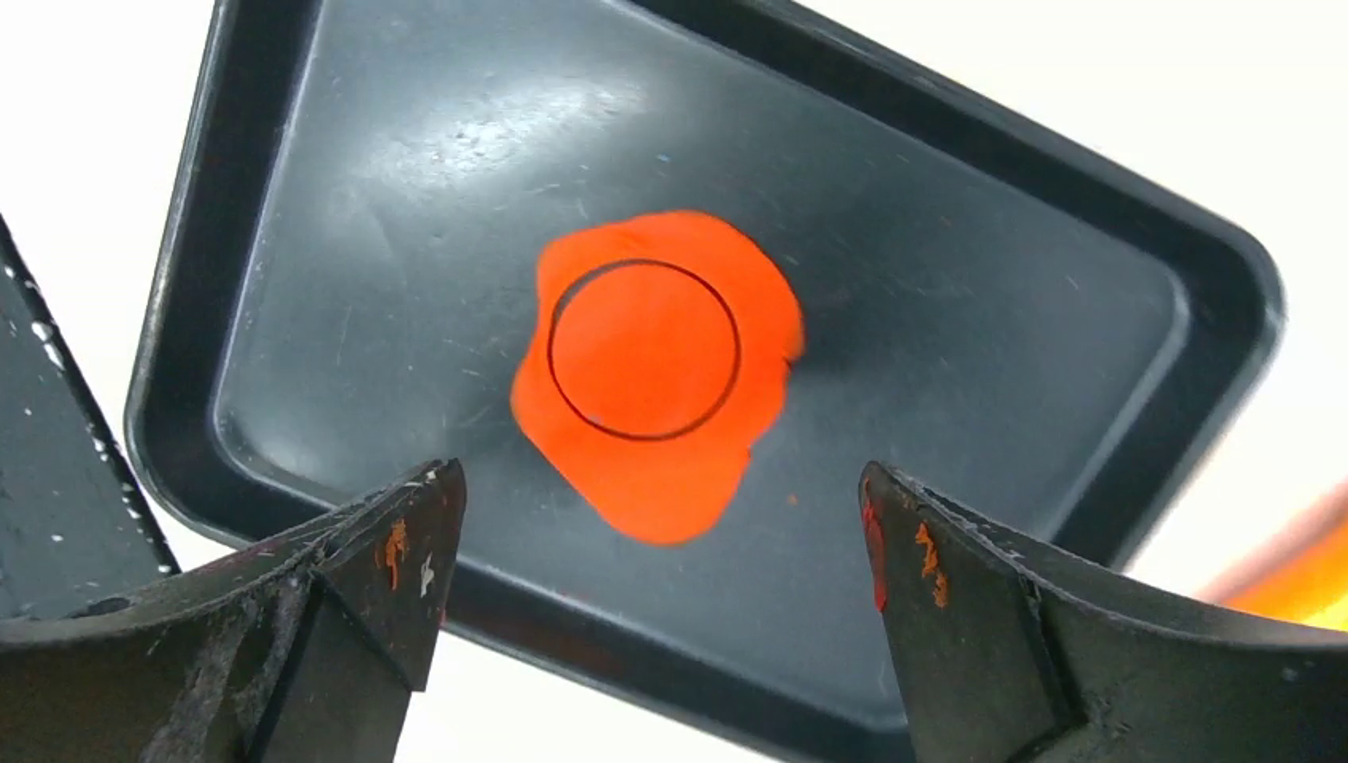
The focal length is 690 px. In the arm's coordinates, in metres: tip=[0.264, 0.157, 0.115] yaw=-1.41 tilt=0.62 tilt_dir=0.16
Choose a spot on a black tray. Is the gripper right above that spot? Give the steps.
Black tray: pixel (1041, 309)
Going straight down, the gripper lands at: (661, 373)
Gap right in the picture ~ 0.134 m
Gap up in the picture ~ 0.024 m
Picture right, in the arm's axes = (cos(yaw), sin(yaw)) = (cos(-1.41), sin(-1.41)) = (0.160, -0.987)
Picture up, in the arm's axes = (-sin(yaw), cos(yaw)) = (0.987, 0.160)
Move = gap right * picture right + gap up * picture up = 0.134 * (0.160, -0.987) + 0.024 * (0.987, 0.160) = (0.045, -0.128) m
Goal = tip + move = (0.264, 0.157) + (0.045, -0.128) = (0.309, 0.029) m
Distance to move = sqrt(0.045**2 + (-0.128)**2) = 0.136 m
Lined up (within 0.02 m)? 0.136 >= 0.02, so no
